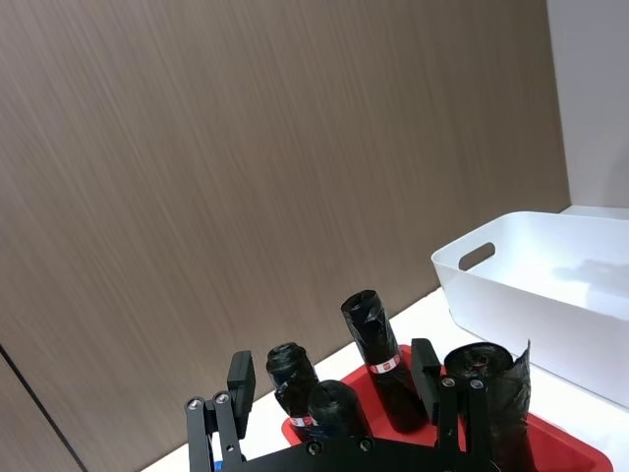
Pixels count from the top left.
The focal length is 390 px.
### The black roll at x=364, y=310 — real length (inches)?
6.5 inches

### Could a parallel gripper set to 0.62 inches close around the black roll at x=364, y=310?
no

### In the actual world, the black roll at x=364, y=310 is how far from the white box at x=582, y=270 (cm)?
38.2 centimetres

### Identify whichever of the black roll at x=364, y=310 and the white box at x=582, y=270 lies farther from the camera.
the white box

